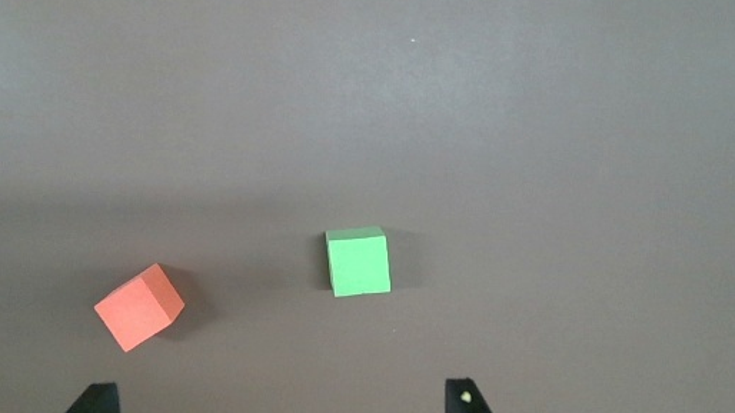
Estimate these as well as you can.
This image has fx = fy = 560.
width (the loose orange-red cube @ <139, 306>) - 7.9 cm.
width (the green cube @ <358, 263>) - 6.3 cm.
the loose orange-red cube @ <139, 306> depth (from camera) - 57.7 cm.
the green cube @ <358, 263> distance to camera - 56.5 cm.
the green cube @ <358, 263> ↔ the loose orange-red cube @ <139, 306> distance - 23.3 cm.
